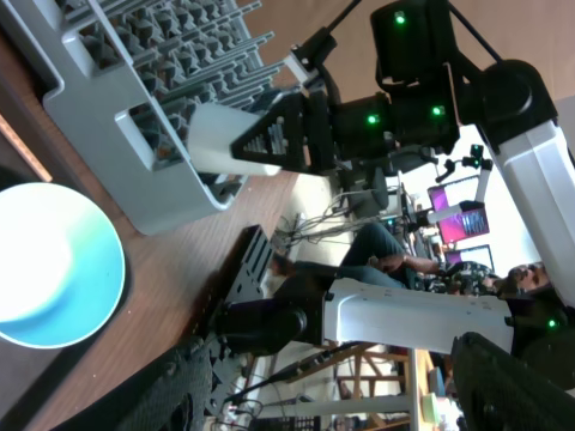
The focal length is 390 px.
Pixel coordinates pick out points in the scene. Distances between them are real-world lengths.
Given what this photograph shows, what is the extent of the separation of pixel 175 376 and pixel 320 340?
37.7 cm

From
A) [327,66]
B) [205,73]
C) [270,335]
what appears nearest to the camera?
[270,335]

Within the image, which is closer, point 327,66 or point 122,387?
point 122,387

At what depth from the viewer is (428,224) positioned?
2.79 meters

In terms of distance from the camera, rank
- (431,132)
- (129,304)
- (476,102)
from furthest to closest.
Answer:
(129,304), (431,132), (476,102)

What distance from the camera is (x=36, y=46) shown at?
344 mm

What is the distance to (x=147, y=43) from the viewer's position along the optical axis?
506 millimetres

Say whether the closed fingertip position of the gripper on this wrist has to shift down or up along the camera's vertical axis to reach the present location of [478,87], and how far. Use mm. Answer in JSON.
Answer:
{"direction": "up", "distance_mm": 141}

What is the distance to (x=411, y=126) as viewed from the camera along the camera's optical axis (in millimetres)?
342

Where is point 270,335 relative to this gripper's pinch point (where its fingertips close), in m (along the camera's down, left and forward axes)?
(0.106, 0.028, 0.360)

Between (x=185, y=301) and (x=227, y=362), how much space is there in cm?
8.9

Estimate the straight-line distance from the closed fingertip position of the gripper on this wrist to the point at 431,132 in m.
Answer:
0.29

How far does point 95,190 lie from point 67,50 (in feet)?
0.42

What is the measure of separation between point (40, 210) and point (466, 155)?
2550 millimetres

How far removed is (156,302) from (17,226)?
16.3cm

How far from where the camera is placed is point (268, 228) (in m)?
0.73

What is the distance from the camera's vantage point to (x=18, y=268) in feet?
1.04

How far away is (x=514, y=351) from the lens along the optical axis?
0.37 metres

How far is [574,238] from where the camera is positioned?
33.3 cm

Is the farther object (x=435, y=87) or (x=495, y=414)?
(x=435, y=87)

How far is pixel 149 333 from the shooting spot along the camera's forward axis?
0.42 m

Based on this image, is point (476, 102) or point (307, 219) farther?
point (307, 219)

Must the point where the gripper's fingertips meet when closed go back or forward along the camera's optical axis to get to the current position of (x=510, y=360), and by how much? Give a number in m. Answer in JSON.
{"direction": "back", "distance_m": 0.027}

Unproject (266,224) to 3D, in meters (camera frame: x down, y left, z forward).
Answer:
(0.016, 0.036, 0.729)

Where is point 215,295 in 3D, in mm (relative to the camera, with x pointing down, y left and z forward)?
(107, 96, 537)

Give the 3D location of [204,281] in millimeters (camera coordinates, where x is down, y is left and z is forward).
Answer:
(87, 107, 525)

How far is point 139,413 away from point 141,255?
390mm
